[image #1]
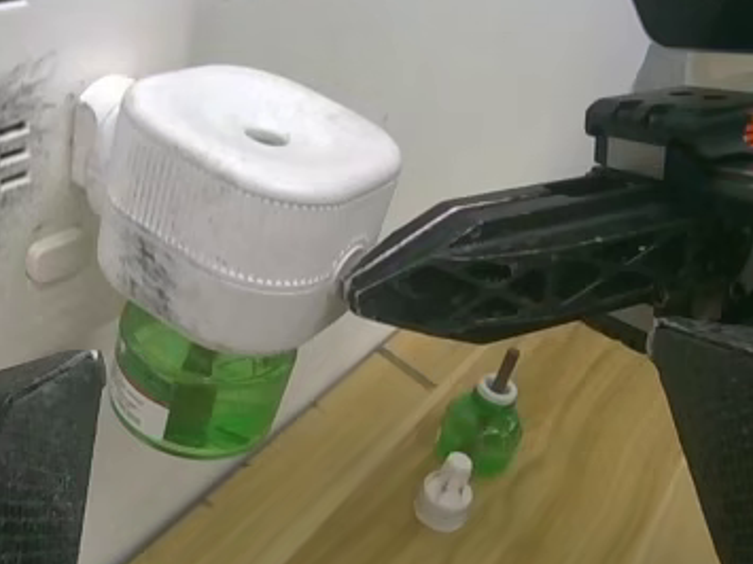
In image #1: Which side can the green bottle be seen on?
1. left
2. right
1
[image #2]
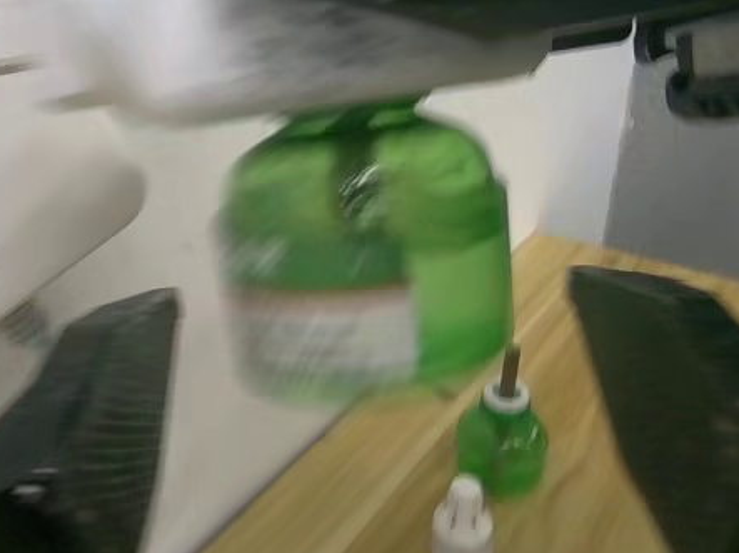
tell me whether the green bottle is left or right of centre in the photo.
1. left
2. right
2
